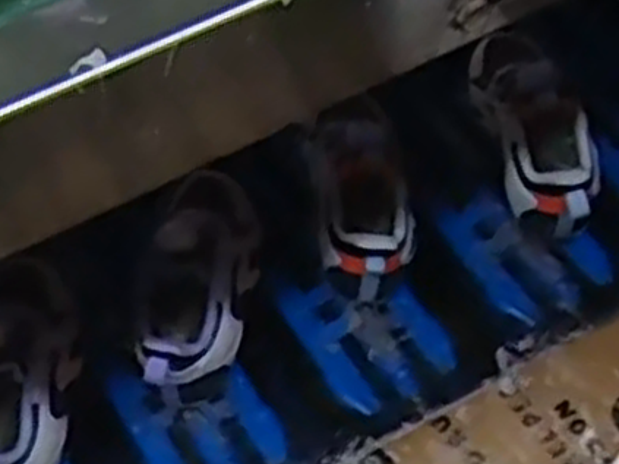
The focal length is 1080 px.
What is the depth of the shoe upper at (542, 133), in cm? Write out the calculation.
Opposite edges: (498, 32), (571, 233)
Physical size ≈ 15.5 cm
Apparent size = √((571 − 498)² + (233 − 32)²) = 214 px
Distance from the camera = focal length × physical size / apparent size = 1080 × 15.5 / 214 = 78.2 cm
